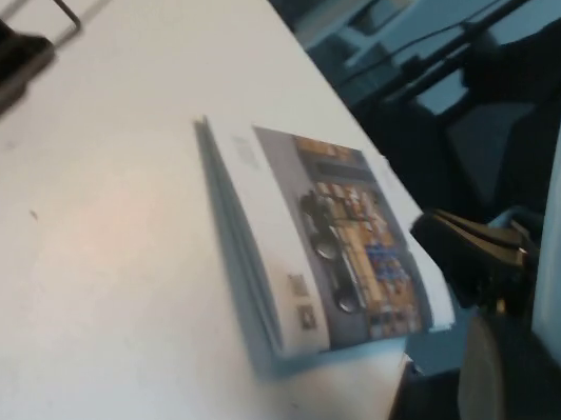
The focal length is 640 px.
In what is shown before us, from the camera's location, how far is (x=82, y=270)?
0.37m

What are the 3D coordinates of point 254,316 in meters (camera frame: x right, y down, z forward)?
(-0.019, 0.077, 0.460)

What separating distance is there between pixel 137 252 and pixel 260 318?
0.10 metres

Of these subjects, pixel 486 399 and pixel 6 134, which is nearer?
pixel 486 399

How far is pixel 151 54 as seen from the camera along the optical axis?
504 mm

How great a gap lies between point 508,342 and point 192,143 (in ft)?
1.37

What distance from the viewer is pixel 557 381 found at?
8.5 centimetres

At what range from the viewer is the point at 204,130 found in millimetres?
511

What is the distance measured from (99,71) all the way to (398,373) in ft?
1.12

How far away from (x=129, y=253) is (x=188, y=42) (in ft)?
0.74

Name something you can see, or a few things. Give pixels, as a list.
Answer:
- booklet (320, 248)

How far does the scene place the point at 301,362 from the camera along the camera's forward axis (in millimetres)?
473

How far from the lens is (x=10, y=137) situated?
37.9 cm

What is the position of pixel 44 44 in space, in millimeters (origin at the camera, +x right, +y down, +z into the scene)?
(-149, -105, 414)

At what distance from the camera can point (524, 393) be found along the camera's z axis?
0.08 metres

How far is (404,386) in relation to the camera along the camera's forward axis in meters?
0.54

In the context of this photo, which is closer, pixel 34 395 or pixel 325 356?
pixel 34 395
